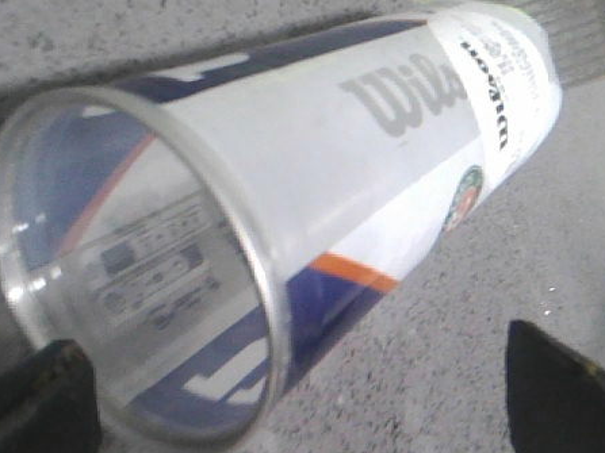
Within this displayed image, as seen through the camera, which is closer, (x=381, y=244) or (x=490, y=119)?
(x=381, y=244)

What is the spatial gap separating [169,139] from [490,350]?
0.251 meters

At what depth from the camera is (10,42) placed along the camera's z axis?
16.0 centimetres

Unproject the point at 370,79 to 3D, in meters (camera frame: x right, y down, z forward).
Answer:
(0.016, -0.035, 0.157)

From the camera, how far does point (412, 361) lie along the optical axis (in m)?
0.267

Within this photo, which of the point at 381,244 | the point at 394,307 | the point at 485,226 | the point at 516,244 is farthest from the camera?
the point at 516,244

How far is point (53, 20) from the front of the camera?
171 mm

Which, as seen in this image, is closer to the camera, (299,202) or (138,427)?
(299,202)

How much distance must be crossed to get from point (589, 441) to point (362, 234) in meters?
0.060

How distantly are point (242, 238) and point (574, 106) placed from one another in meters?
0.466

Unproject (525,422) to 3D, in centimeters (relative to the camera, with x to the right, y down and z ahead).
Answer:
(3.5, 3.1, 10.4)

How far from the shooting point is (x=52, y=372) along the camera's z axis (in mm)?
93

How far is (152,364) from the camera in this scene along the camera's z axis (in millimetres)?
168

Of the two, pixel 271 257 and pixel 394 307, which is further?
pixel 394 307

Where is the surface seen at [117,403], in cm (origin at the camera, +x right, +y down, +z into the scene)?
(-4.4, 4.2, 15.7)

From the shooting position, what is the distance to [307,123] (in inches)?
5.23

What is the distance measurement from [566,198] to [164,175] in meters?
0.345

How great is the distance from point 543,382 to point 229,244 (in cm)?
11.8

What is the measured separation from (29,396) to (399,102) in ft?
0.351

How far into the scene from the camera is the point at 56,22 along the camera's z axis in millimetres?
171

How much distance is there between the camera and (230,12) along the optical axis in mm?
224

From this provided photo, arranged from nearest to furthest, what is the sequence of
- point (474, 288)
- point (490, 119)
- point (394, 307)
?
point (490, 119)
point (394, 307)
point (474, 288)

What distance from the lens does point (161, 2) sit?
20.1cm
